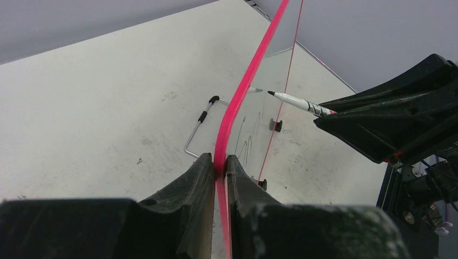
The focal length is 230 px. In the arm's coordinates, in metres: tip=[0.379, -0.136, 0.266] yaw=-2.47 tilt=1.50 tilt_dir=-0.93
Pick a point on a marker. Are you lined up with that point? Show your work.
Marker: pixel (317, 110)
Spot straight below the gripper: (219, 158)
Gap right in the picture ≈ 0.105 m
Gap up in the picture ≈ 0.082 m
Picture right, in the arm's axes = (cos(yaw), sin(yaw)) = (cos(-2.47), sin(-2.47)) = (-0.783, -0.622)
Picture up, in the arm's axes = (-sin(yaw), cos(yaw)) = (0.622, -0.783)
Move = gap right × picture right + gap up × picture up = 0.105 × (-0.783, -0.622) + 0.082 × (0.622, -0.783) = (-0.031, -0.130) m
Target = tip + move = (0.379, -0.136) + (-0.031, -0.130) = (0.348, -0.266) m
Length of the move = √((-0.031)² + (-0.130)²) = 0.134 m
Lined up (within 0.02 m)? 0.134 ≥ 0.02, so no
